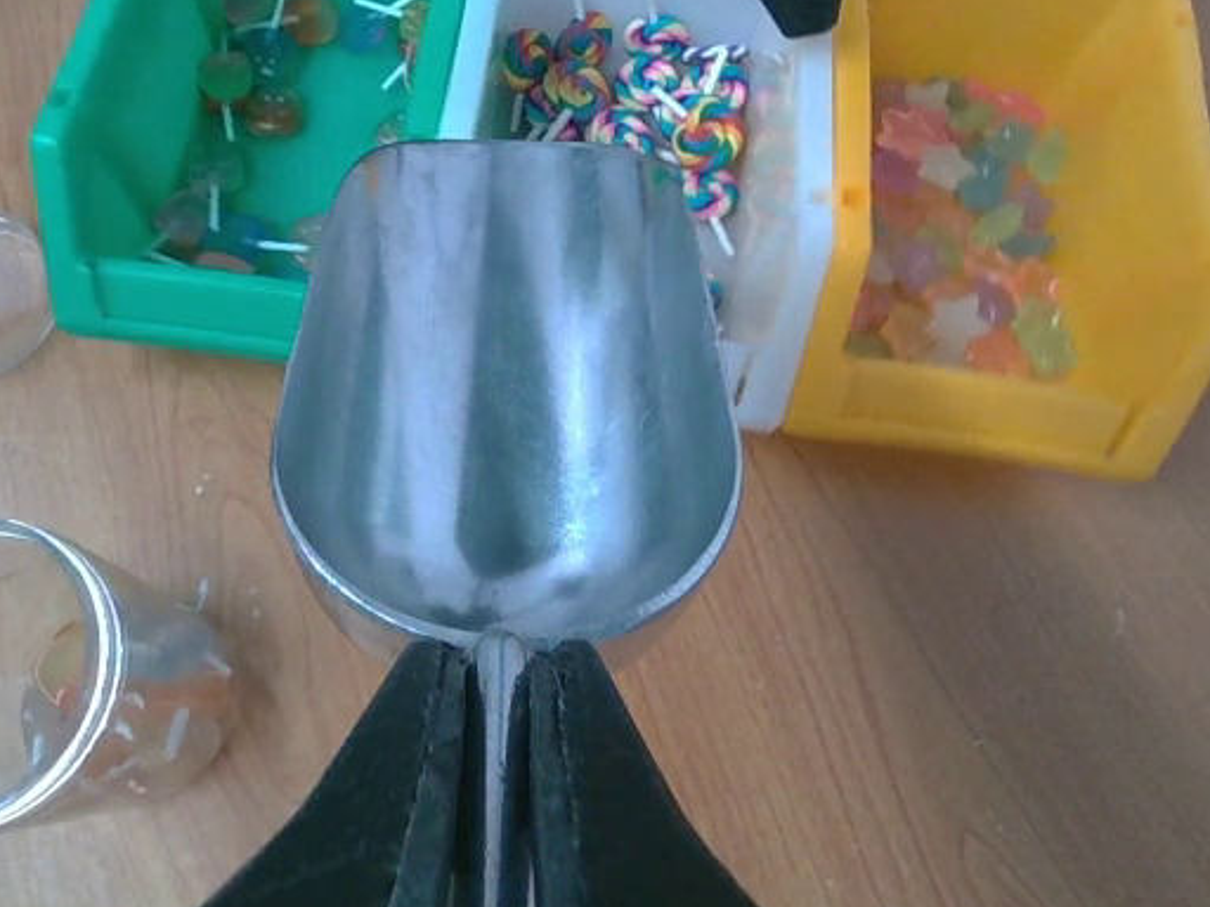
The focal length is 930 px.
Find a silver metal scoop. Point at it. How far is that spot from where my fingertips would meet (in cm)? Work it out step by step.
Where the fingertips would meet: at (503, 694), depth ~ 9.5 cm
Silver metal scoop: at (504, 457), depth ~ 11.0 cm
Forward = object depth - fingertip depth = 11.0 - 9.5 = 1.5 cm
Right of the fingertips ~ 0.0 cm
Down from the fingertips ~ -2.3 cm
Distance = sqrt(forward**2 + right**2 + down**2) = sqrt(1.5**2 + 0.0**2 + (-2.3)**2) = 2.7 cm
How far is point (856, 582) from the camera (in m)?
0.31
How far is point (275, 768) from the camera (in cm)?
28.5
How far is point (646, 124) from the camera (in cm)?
33.2
